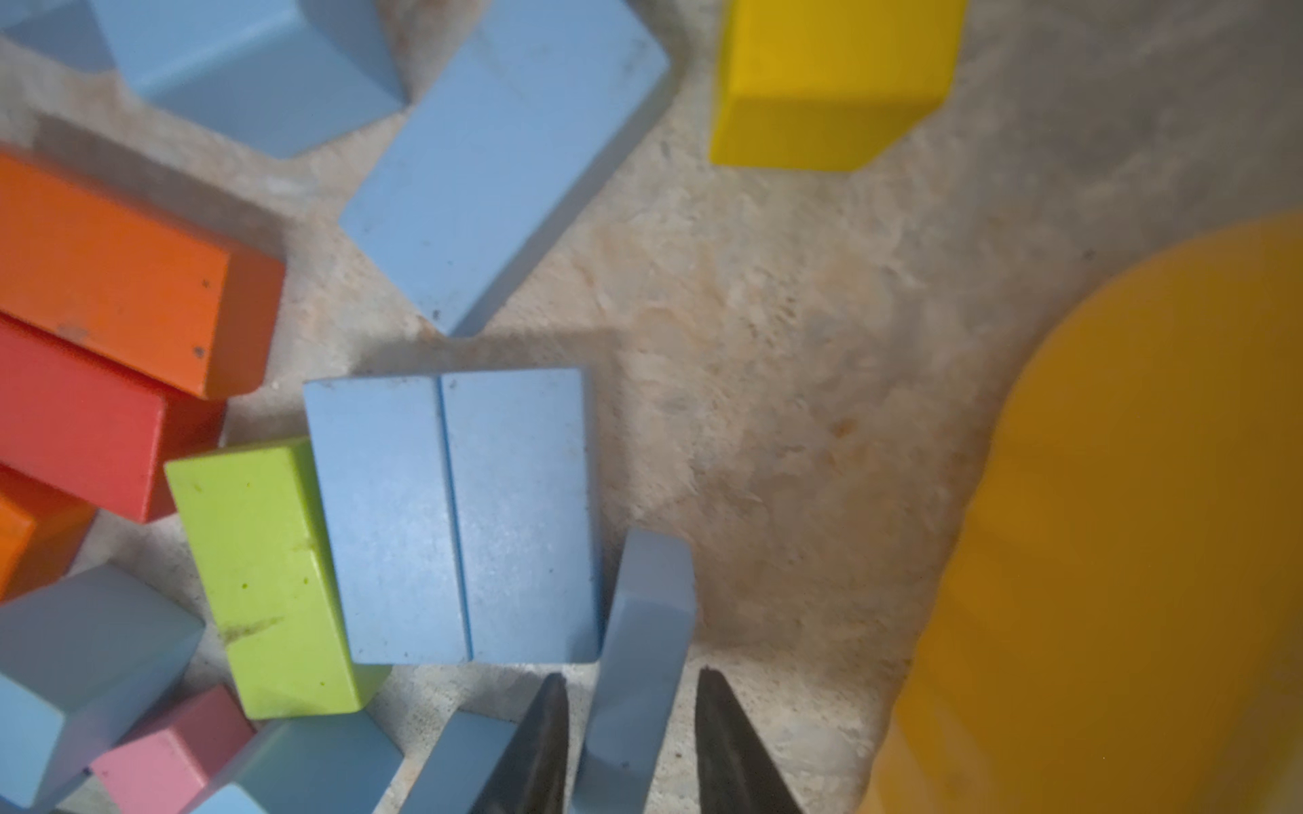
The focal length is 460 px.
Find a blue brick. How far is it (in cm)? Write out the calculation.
Pixel: (644, 621)
Edge pixels: (598, 670), (677, 687)
Apparent size = √((677 − 598)² + (687 − 670)²) = 81 px
Real size ≈ 1.5 cm
Depth = focal length × real size / apparent size = 460 × 1.5 / 81 = 8.5 cm
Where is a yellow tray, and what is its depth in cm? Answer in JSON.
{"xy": [1126, 528], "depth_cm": 5.8}
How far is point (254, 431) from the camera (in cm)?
11.1
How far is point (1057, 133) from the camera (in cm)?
8.8
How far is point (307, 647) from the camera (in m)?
0.10
